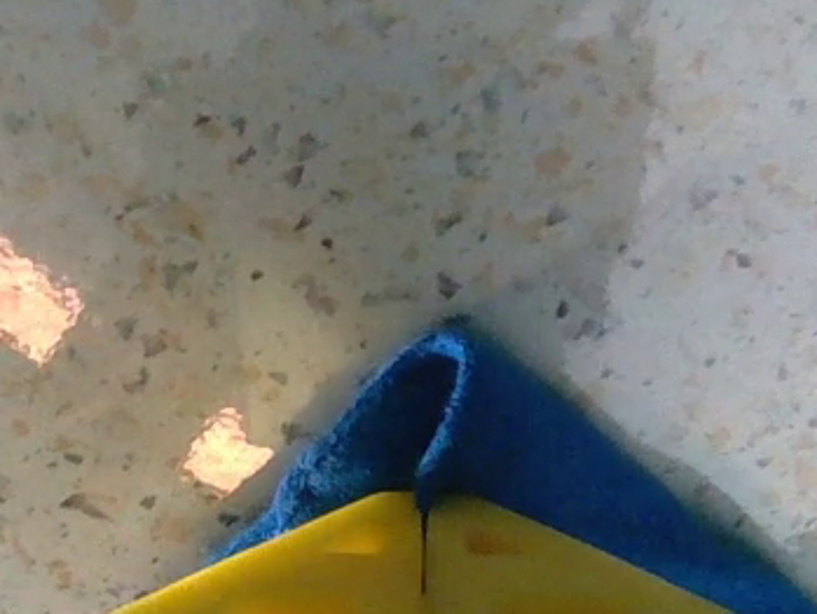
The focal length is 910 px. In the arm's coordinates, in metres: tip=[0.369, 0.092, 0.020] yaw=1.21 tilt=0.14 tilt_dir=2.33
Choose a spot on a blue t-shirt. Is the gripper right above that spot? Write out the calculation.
Blue t-shirt: at (450, 408)
Going straight down, the gripper lands at: (419, 486)
Error right in the image ≈ 0.004 m
Error up in the image ≈ 0.013 m
Image right, in the arm's axes = (cos(yaw), sin(yaw)) = (cos(1.21), sin(1.21)) = (0.353, 0.936)
Image up, in the arm's axes = (-sin(yaw), cos(yaw)) = (-0.936, 0.353)
Move = error right · image right + error up · image up = 0.004 · (0.353, 0.936) + 0.013 · (-0.936, 0.353) = (-0.011, 0.008) m
Target = tip + move = (0.369, 0.092) + (-0.011, 0.008) = (0.358, 0.100) m
Length of the move = √((-0.011)² + 0.008²) = 0.014 m
Lined up (within 0.02 m)? 0.014 < 0.02, so yes
